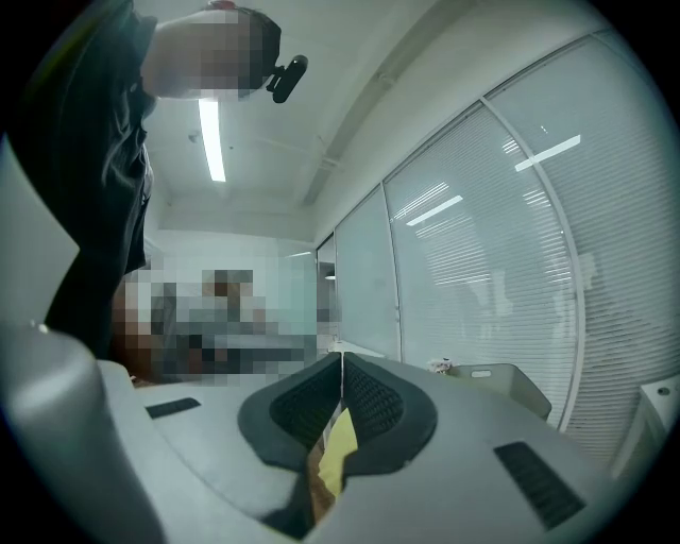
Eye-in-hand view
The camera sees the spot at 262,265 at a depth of 2.69m.
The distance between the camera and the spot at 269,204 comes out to 2.94m.
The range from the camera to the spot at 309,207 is 3.33m.
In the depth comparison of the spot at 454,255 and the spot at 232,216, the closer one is the spot at 454,255.
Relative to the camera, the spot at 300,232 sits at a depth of 3.13m.
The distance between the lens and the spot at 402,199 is 1.21m.
